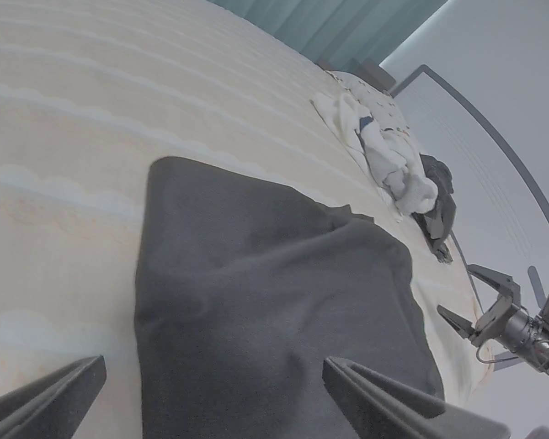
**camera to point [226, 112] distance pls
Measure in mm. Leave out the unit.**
248

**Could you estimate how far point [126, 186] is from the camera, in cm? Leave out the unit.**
12

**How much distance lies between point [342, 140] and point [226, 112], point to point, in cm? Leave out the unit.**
30

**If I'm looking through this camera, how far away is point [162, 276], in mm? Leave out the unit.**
98

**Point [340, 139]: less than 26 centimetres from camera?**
No

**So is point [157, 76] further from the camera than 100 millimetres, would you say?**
Yes

